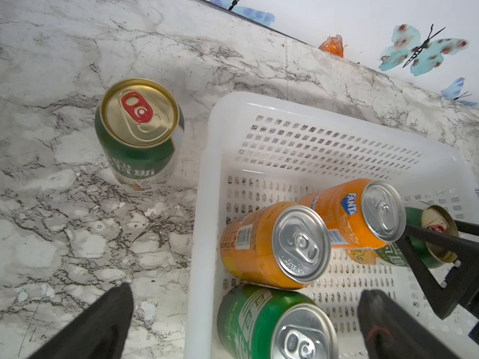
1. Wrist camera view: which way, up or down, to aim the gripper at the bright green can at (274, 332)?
down
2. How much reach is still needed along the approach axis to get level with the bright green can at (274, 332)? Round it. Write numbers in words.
four centimetres
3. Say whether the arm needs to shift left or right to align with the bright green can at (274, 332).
right
